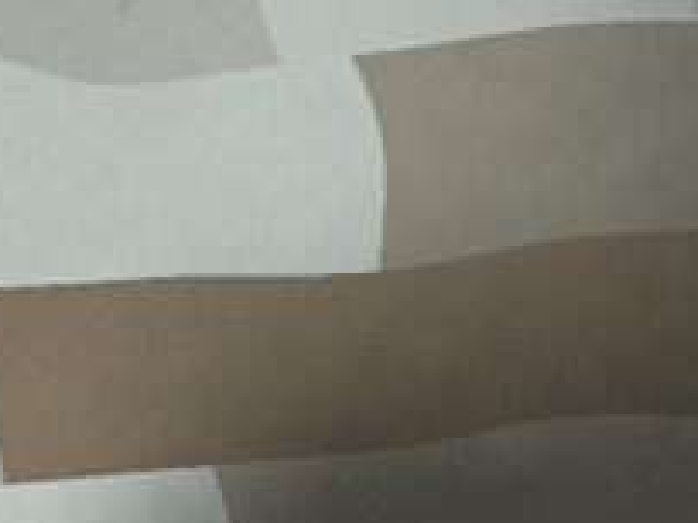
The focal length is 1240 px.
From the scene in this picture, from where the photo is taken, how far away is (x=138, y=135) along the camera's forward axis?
14.5cm

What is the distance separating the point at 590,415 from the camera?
0.165 m

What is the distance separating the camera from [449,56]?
14.5cm

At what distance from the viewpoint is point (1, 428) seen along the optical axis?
157 mm

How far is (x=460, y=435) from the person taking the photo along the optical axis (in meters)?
0.164

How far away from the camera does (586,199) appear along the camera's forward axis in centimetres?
15.4

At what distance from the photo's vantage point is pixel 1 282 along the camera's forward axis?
0.149 meters

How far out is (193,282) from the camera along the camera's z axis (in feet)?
0.499
